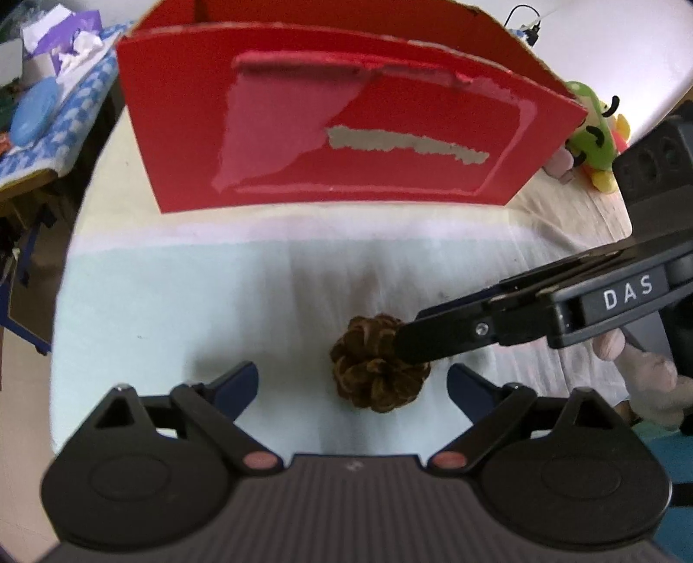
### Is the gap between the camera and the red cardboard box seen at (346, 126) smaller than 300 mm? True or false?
True

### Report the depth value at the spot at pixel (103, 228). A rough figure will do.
Depth: 173 mm.

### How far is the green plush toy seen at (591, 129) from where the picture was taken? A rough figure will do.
The depth is 291 mm.

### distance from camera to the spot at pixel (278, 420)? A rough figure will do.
The spot at pixel (278, 420) sits about 160 mm away.

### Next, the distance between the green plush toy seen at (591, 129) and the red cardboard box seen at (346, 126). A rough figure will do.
Straight line: 347 mm.

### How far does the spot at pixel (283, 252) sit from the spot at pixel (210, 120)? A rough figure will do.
Straight line: 95 mm.

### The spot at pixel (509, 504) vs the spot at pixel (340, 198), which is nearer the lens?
It looks like the spot at pixel (509, 504) is nearer.

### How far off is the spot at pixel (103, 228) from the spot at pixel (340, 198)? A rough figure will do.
Somewhere around 177 mm.

